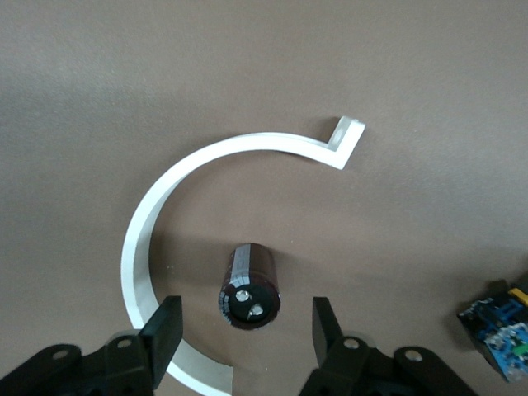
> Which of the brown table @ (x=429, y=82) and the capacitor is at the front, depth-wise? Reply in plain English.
Should be the capacitor.
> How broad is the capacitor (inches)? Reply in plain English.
It measures about 1.0 inches.
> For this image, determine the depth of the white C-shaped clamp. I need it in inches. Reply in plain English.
The depth is 6.8 inches.
